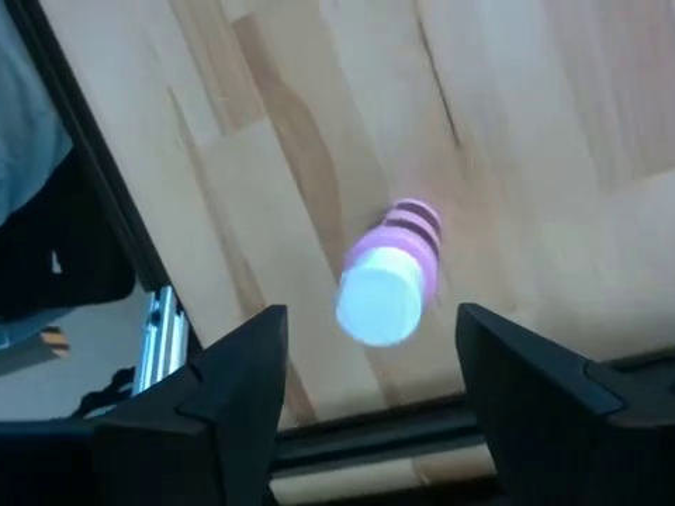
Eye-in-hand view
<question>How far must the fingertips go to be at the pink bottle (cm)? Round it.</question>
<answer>Around 3cm.</answer>
